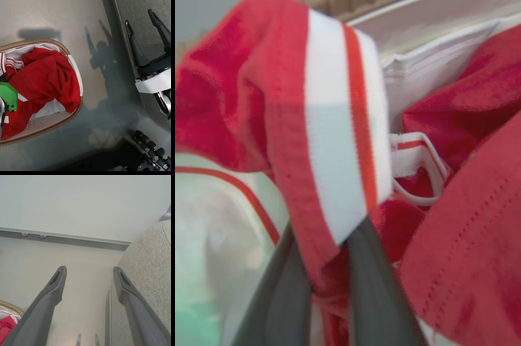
**Question:** Say which is more distant from the camera: the spot at column 446, row 61 or the spot at column 209, row 14. Tell me briefly.
**Answer:** It's the spot at column 209, row 14.

**Question:** How far is the spot at column 493, row 21 from the spot at column 446, row 61, in centimetres? Tell me briefly.
**Answer:** approx 2.4 centimetres

**Question:** whats closer to the camera the spot at column 493, row 21 or the spot at column 190, row 31
Tell me briefly.
**Answer:** Going with the spot at column 493, row 21.

**Question:** Estimate, in the real 3D scene, the distance from the spot at column 454, row 29 to the spot at column 209, row 14. Report lengths in centimetres. Tell me briefly.
**Answer:** It's about 21.5 centimetres.

**Question:** Checking: how far is the spot at column 454, row 29 from my camera right now, in centimetres? Tell me briefly.
**Answer:** Somewhere near 10.5 centimetres.

